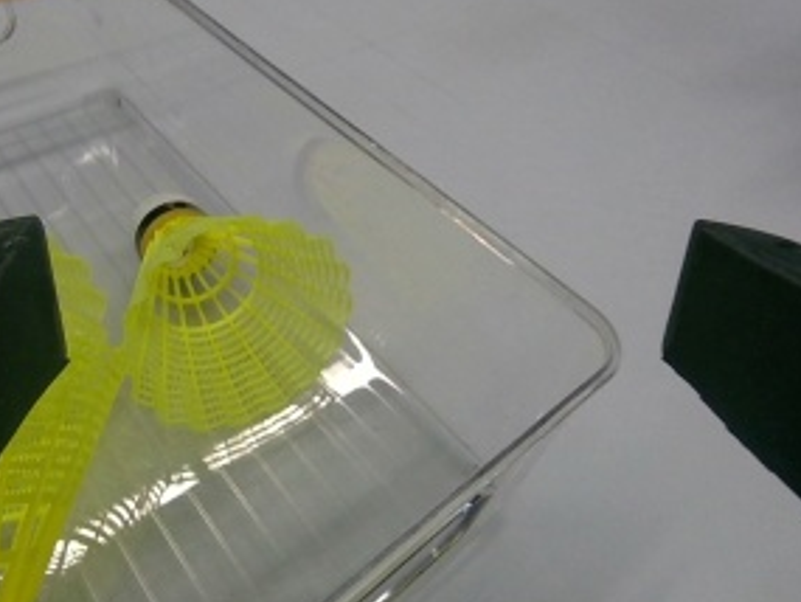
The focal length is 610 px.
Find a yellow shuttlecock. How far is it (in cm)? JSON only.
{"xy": [240, 299], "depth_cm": 20.5}
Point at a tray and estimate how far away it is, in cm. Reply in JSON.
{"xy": [288, 516], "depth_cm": 16.5}
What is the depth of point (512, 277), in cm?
13.0
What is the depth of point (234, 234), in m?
0.186
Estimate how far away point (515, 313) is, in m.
0.137
